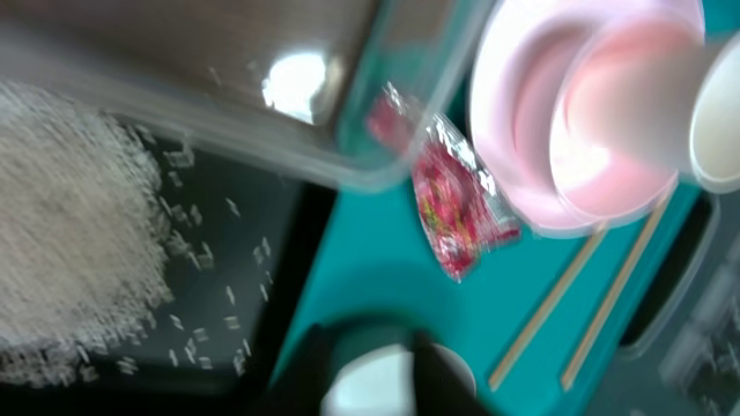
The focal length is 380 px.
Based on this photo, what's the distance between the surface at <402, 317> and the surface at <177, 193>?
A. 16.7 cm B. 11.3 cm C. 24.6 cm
A
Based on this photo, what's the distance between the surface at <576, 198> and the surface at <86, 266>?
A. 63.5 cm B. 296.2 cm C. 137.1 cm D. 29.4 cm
D
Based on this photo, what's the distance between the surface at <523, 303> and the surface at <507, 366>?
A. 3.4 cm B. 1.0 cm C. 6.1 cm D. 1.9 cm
C
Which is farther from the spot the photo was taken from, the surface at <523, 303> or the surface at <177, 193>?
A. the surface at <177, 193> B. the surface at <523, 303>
B
